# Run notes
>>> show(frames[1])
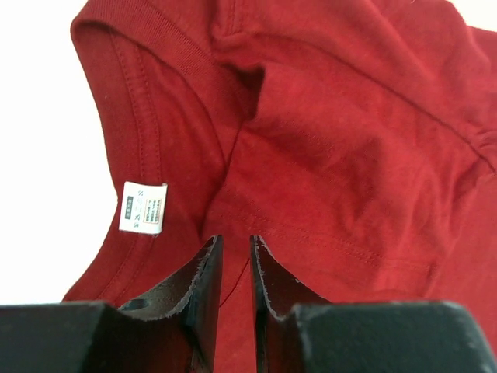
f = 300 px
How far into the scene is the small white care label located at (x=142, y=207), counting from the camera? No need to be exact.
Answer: 6 in
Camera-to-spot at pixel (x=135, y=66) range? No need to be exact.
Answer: 6 in
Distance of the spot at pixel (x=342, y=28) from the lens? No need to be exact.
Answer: 6 in
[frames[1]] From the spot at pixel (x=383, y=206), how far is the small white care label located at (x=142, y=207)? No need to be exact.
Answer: 6 in
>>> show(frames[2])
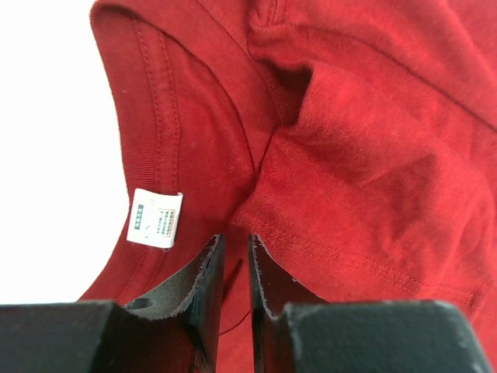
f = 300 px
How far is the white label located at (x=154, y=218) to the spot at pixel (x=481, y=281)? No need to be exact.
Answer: 9 in
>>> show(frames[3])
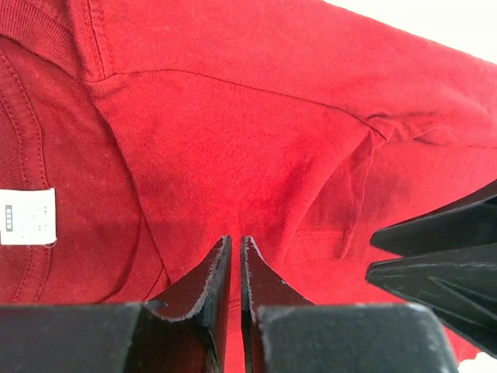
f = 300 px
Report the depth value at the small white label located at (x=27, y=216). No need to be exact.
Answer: 5 in
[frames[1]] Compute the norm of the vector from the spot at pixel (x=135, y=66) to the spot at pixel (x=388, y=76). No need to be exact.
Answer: 6 in
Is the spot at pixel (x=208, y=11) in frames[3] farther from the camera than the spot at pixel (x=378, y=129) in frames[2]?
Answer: yes
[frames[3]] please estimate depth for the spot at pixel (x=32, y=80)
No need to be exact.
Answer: 6 in
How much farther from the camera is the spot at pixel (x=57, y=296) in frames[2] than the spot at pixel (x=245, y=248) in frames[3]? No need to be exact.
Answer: 1 in
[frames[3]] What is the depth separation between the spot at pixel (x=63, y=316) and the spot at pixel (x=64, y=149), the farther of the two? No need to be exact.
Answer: 5 in
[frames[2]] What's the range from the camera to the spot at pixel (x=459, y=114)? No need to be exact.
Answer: 6 in
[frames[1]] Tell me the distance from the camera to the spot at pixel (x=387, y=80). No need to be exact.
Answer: 7 in
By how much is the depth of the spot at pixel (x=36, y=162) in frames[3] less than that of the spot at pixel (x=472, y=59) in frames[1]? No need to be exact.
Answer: 2 in
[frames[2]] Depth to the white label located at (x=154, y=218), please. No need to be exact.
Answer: 6 in
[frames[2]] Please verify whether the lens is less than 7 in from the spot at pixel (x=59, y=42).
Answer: yes
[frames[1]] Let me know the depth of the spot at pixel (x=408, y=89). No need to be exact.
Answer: 7 in
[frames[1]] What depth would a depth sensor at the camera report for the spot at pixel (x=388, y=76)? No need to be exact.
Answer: 7 in
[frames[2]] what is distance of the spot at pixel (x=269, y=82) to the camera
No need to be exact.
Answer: 6 in
